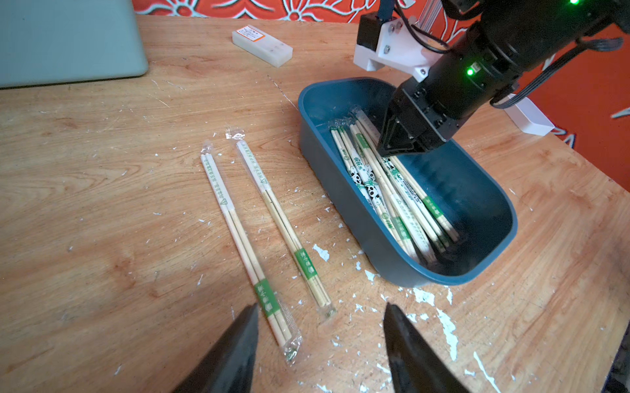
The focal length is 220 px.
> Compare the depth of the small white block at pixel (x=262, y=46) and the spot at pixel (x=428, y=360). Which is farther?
small white block at pixel (x=262, y=46)
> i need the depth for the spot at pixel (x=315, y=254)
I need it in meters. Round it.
0.22
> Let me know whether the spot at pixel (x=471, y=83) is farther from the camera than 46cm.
no
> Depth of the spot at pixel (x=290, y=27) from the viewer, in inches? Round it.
19
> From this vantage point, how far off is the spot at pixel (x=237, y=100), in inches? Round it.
12
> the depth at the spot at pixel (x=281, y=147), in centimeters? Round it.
29
